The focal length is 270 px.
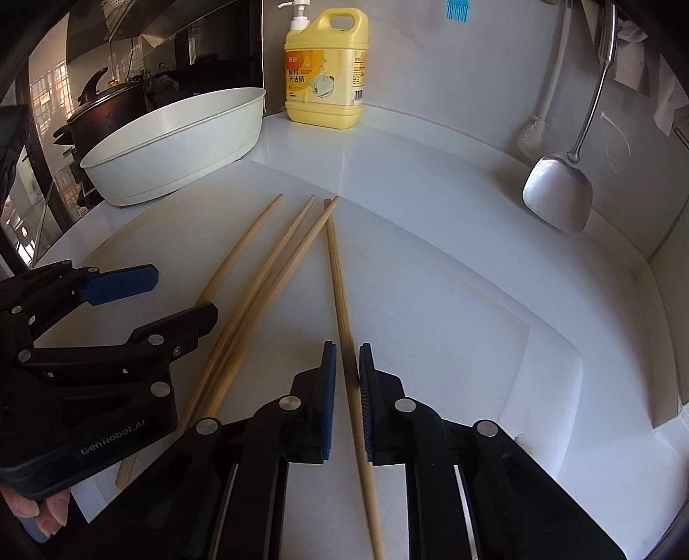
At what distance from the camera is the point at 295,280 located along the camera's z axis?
0.521 feet

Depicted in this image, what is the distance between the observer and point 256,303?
14.8cm

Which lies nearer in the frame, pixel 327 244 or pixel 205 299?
pixel 205 299

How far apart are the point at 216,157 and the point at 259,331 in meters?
0.22

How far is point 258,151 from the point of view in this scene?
29.9cm

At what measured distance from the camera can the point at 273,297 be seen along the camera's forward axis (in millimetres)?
149

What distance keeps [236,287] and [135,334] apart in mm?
77

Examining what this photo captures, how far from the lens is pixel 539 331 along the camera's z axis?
148mm

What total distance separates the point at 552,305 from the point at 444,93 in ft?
1.10

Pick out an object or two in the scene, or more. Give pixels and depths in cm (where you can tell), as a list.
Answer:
- dark pot [103, 108]
- white brush [534, 134]: 24.0 cm

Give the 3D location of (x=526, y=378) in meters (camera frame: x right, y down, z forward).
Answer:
(0.109, 0.050, 0.127)

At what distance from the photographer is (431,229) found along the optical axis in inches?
8.48

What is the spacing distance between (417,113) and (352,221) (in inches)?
11.72

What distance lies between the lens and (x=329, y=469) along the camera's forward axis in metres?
0.10

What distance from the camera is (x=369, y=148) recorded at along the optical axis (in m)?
0.32

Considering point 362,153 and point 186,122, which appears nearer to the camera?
point 362,153

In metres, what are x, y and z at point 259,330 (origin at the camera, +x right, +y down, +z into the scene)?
(-0.046, 0.019, 0.136)

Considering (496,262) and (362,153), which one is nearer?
(496,262)
